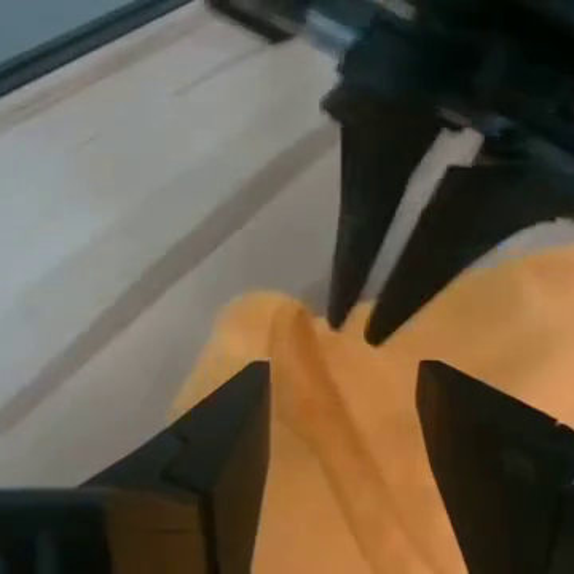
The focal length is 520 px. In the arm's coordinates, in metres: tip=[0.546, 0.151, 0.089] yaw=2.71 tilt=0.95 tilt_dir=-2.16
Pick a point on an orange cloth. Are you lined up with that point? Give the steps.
Orange cloth: at (533, 324)
Spot straight below the gripper: (266, 481)
Offset right in the picture ≈ 0.124 m
Offset up in the picture ≈ 0.075 m
Picture right, in the arm's axes = (cos(yaw), sin(yaw)) = (cos(2.71), sin(2.71)) = (-0.908, 0.418)
Picture up, in the arm's axes = (-sin(yaw), cos(yaw)) = (-0.418, -0.908)
Move = offset right × picture right + offset up × picture up = 0.124 × (-0.908, 0.418) + 0.075 × (-0.418, -0.908) = (-0.144, -0.016) m
Goal = tip + move = (0.546, 0.151) + (-0.144, -0.016) = (0.402, 0.135) m
Length of the move = √((-0.144)² + (-0.016)²) = 0.145 m
Lined up (within 0.02 m)? 0.145 ≥ 0.02, so no
